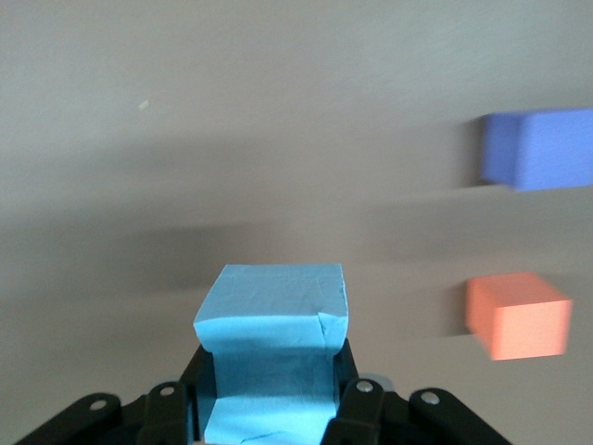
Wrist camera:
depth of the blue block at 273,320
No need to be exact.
around 0.13m
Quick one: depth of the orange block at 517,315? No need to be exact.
around 0.33m
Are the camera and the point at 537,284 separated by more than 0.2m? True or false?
true
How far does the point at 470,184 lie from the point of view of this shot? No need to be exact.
around 0.34m
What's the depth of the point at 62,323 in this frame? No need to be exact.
around 0.39m
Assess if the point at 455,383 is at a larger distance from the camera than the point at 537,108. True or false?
true
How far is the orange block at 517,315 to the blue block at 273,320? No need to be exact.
around 0.29m
